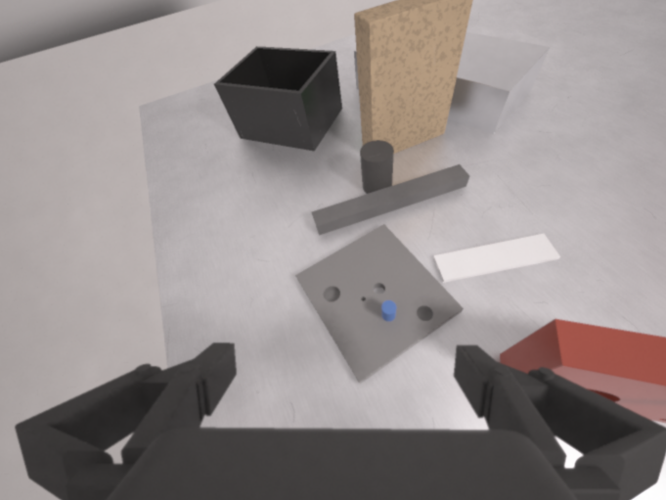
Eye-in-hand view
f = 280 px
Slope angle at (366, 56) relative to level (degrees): 90
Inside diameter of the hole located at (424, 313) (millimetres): 13
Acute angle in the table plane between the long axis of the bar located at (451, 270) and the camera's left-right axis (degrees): 8
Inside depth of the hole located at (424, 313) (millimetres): 7
